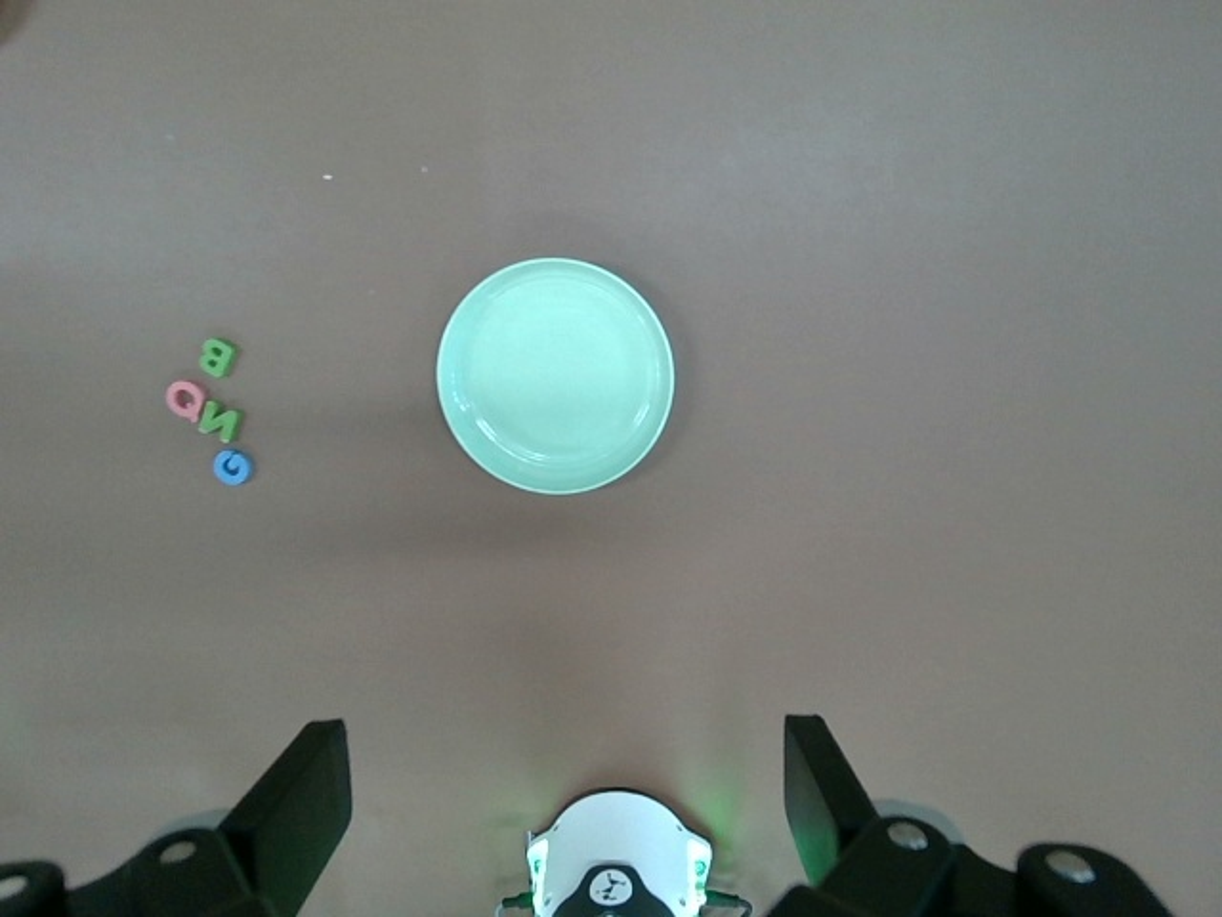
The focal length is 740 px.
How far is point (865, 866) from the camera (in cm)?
9.8
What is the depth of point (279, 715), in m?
0.741
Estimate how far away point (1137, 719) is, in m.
0.697
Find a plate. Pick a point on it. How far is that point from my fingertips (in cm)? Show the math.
Where the fingertips would meet: pixel (566, 730), depth ≈ 16.4 cm
Plate: pixel (554, 358), depth ≈ 63.5 cm
Ahead = object depth - fingertip depth = 63.5 - 16.4 = 47.1 cm
Right of the fingertips ≈ -4.1 cm
Down from the fingertips ≈ -14.8 cm
Distance = √(ahead² + right² + down²) = √(47.1² + (-4.1)² + (-14.8)²) = 49.5 cm
